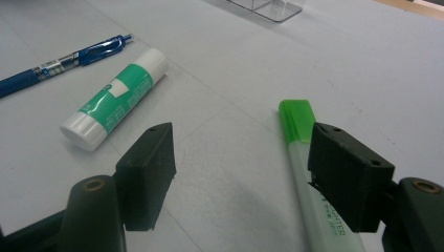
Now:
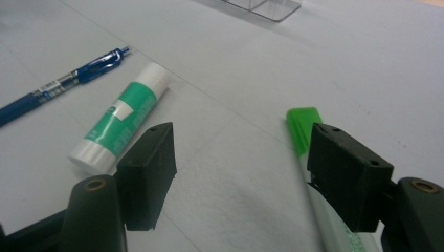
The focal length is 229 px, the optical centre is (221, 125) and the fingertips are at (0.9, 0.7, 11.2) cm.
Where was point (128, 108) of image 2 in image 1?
[124, 87]
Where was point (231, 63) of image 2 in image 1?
[230, 57]
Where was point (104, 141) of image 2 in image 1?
[96, 114]
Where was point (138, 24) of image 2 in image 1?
[143, 16]
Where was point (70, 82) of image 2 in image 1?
[70, 63]
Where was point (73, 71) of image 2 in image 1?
[74, 53]
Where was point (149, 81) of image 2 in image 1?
[147, 64]
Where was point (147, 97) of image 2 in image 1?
[143, 79]
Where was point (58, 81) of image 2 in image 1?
[58, 60]
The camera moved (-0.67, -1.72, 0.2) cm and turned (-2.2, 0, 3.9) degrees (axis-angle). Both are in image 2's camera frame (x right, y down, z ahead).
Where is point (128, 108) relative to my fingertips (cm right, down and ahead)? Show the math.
Same point in image 1: (124, 87)
Lens distortion: small
With the camera's turn undone = (124, 87) rotated by (2.2, 0, -3.9) degrees = (121, 85)
Parallax in y = 85 - 108 = -23 px
Pixels from centre = 85 - 125 = -40 px
Depth = (focal length · move down - pixels from centre · move ahead) / parallax = (229 · (-1.72) - (-40) · 0.2) / (-23) = (-393.88 - (-8)) / (-23) = -385.88 / (-23) = 16.8 cm
Right of the camera = (x - centre x) · depth / focal length = (128 - 221) · 16.8 / 229 = -6.8 cm
Down from the camera = (y - centre y) · depth / focal length = (108 - 125) · 16.8 / 229 = -1.2 cm
From the fingertips = (right, down, depth) - fingertips = (-6.8, -1.2, 16.8) - (0.9, 0.7, 11.2) = (-7.7, -1.9, 5.6) cm
Is that point where the fingertips would close? no
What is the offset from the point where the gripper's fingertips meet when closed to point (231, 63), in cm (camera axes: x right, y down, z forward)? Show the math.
Same point in image 1: (230, 57)
Lens distortion: small
With the camera's turn undone = (230, 57) rotated by (2.2, 0, -3.9) degrees = (225, 47)
Parallax in y = 47 - 63 = -16 px
Pixels from centre = 47 - 125 = -78 px
Depth = (focal length · move down - pixels from centre · move ahead) / parallax = (229 · (-1.72) - (-78) · 0.2) / (-16) = (-393.88 - (-15.6)) / (-16) = -378.28 / (-16) = 23.6 cm
Right of the camera = (x - centre x) · depth / focal length = (231 - 221) · 23.6 / 229 = 1.0 cm
Down from the camera = (y - centre y) · depth / focal length = (63 - 125) · 23.6 / 229 = -6.4 cm
From the fingertips = (right, down, depth) - fingertips = (1.0, -6.4, 23.6) - (0.9, 0.7, 11.2) = (0.1, -7.1, 12.4) cm
Is that point where the fingertips would close? no
